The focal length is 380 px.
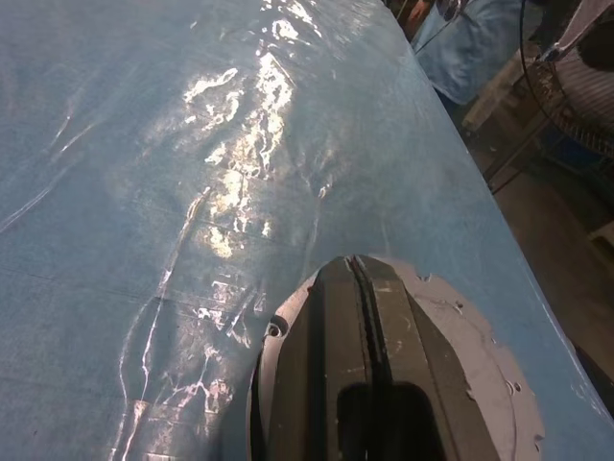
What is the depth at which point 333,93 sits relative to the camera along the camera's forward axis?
0.342 m

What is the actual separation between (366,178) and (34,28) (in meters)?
0.235

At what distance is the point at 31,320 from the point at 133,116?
5.18 inches

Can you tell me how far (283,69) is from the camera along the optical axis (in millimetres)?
336

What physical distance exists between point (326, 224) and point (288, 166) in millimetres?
49

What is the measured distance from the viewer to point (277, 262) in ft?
0.595

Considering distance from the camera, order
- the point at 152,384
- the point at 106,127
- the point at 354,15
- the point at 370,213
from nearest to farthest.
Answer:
the point at 152,384, the point at 106,127, the point at 370,213, the point at 354,15

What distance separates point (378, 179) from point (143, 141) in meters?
0.154

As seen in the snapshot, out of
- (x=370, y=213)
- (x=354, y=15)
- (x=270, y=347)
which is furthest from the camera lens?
(x=354, y=15)

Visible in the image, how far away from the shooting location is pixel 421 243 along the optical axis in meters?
0.240

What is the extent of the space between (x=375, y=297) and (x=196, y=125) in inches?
7.61

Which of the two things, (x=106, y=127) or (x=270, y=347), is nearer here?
(x=270, y=347)

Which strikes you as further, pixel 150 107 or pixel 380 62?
pixel 380 62

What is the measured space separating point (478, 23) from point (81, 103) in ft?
3.485

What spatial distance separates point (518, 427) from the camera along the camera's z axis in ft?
0.317

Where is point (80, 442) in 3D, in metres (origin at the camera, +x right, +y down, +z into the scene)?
(-0.066, 0.061, 0.108)

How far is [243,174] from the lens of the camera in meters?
0.216

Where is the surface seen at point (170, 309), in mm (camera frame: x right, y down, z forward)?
(-53, 30, 145)

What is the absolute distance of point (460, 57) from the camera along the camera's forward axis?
1.014m

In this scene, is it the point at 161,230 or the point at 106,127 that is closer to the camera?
the point at 161,230

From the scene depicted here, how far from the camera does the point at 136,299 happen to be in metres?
0.143

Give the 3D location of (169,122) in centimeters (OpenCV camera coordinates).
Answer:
(-8.2, -6.4, 22.4)

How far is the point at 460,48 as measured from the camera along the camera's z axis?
3.307 feet
